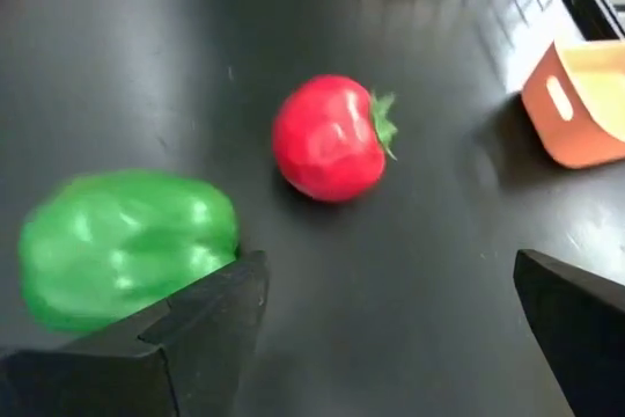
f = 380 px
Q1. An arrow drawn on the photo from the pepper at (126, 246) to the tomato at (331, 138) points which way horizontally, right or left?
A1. Right

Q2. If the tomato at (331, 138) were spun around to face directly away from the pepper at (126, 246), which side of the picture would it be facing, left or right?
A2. Right

